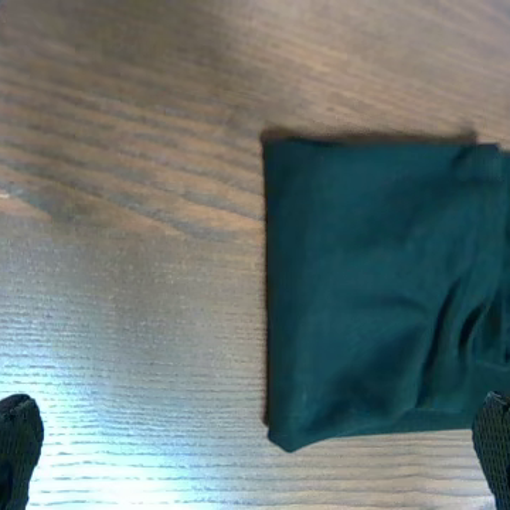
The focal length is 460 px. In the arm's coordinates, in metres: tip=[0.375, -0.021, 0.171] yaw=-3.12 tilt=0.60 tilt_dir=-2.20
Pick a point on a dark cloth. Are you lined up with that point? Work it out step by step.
Dark cloth: at (480, 269)
Spot straight below the gripper: (138, 316)
Offset right in the picture ≈ 0.234 m
Offset up in the picture ≈ 0.027 m
Picture right, in the arm's axes = (cos(yaw), sin(yaw)) = (cos(-3.12), sin(-3.12)) = (-1.000, -0.022)
Picture up, in the arm's axes = (-sin(yaw), cos(yaw)) = (0.022, -1.000)
Move = offset right * picture right + offset up * picture up = 0.234 * (-1.000, -0.022) + 0.027 * (0.022, -1.000) = (-0.233, -0.032) m
Goal = tip + move = (0.375, -0.021) + (-0.233, -0.032) = (0.142, -0.053) m
Distance to move = sqrt((-0.233)^2 + (-0.032)^2) = 0.235 m
Lined up (within 0.02 m)? 0.235 >= 0.02, so no
